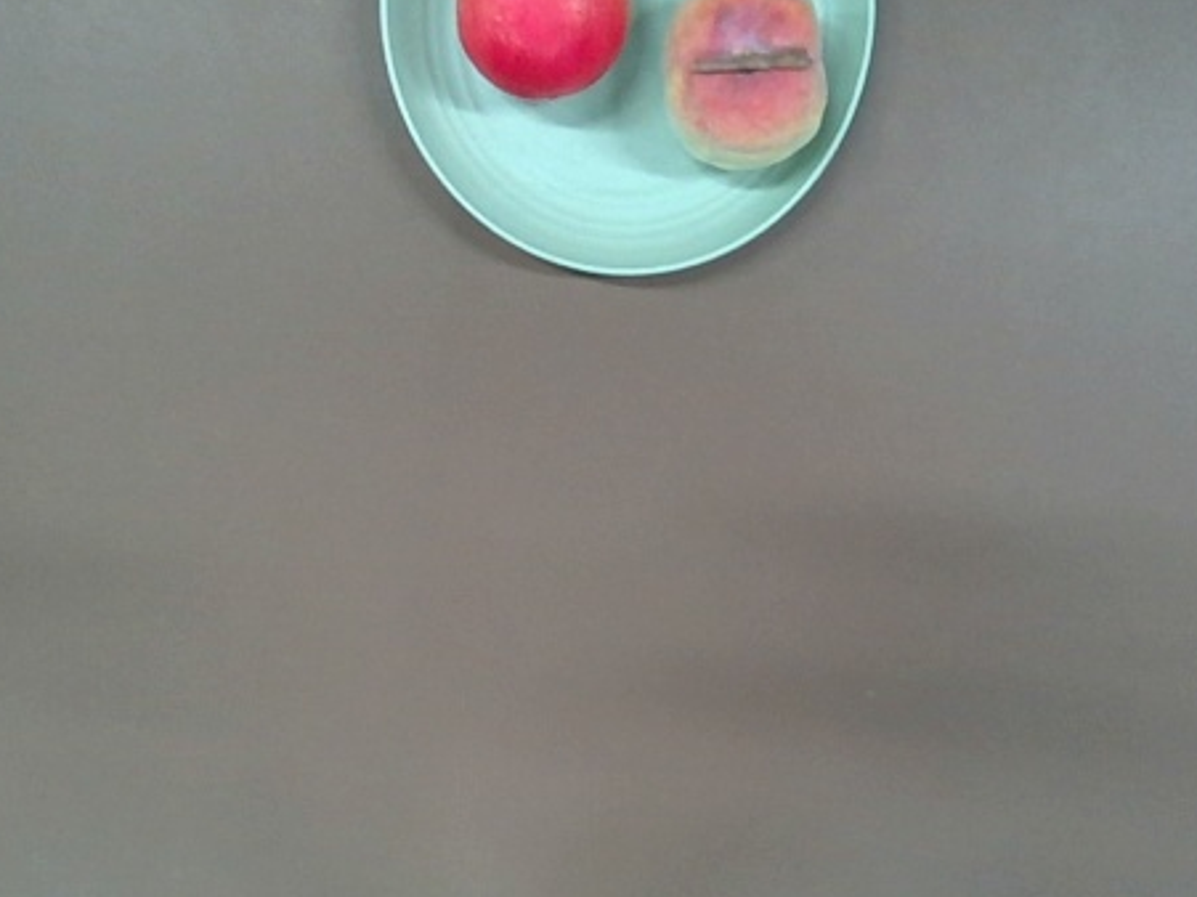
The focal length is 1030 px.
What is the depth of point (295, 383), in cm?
53.9
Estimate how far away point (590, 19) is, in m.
0.432
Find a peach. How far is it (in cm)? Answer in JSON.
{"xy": [744, 51], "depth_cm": 43.5}
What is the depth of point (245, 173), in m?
0.505
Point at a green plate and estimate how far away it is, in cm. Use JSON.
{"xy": [585, 179], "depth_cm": 50.7}
